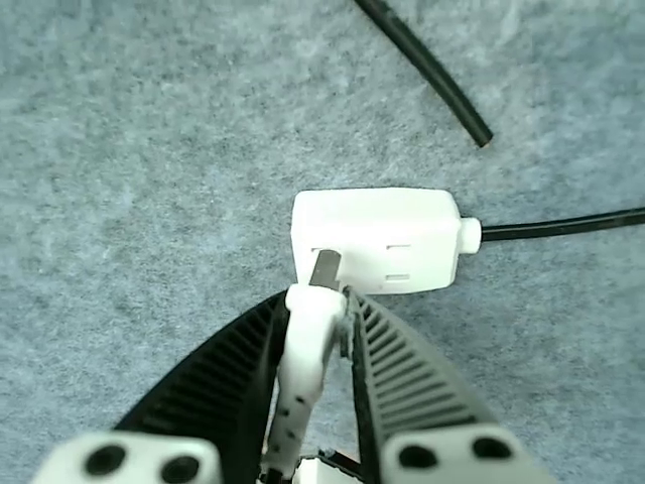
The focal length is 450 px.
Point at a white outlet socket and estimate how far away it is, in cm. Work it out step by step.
Pixel: (378, 241)
Edge pixels: (291, 240), (480, 240)
Apparent span = 480 - 291 = 189 px
Physical span ≈ 5.7 cm
Depth = focal length * physical span / apparent span = 450 * 5.7 / 189 = 13.6 cm
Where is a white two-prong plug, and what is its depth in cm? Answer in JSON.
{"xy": [304, 348], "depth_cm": 11.5}
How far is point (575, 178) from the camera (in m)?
0.135
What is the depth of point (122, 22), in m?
0.116
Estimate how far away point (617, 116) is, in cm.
12.2
